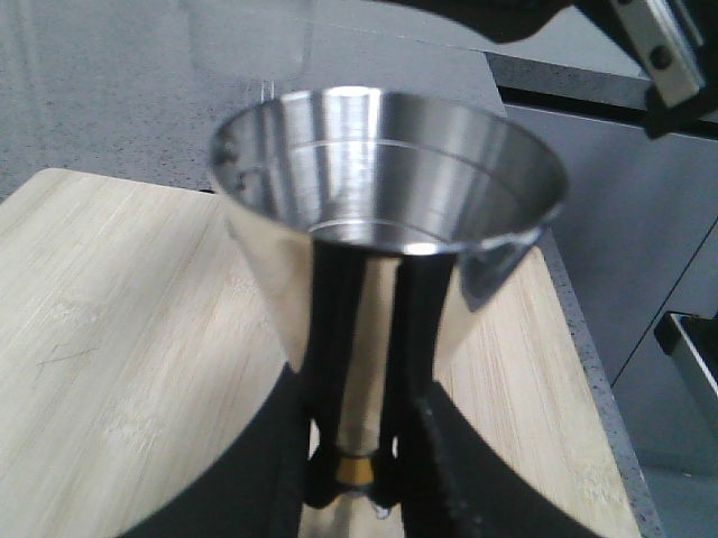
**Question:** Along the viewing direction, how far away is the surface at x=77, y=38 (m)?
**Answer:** Roughly 0.512 m.

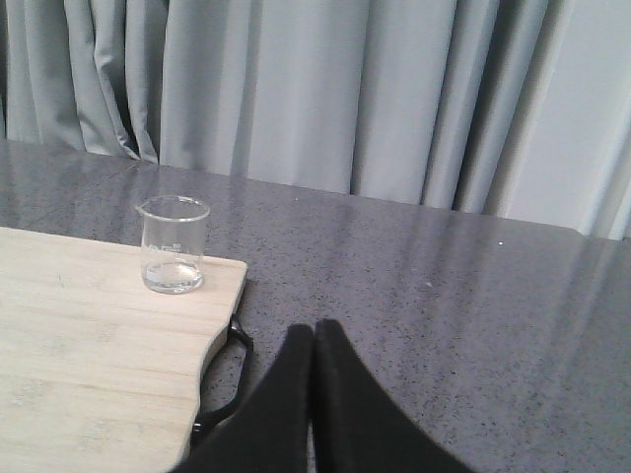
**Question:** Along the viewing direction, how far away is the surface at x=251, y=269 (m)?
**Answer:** Roughly 0.459 m.

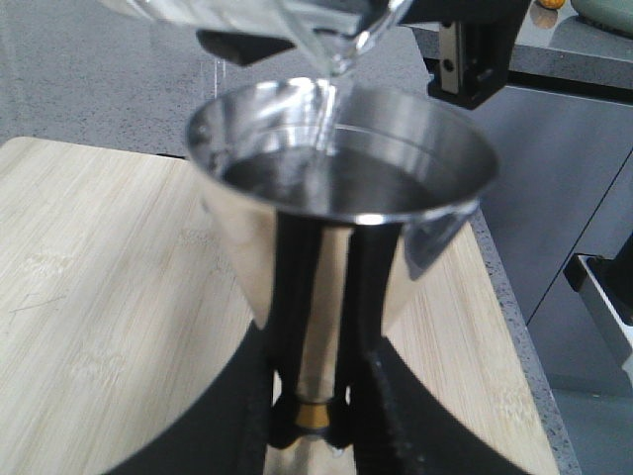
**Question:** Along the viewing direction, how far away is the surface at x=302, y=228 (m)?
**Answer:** Roughly 0.070 m.

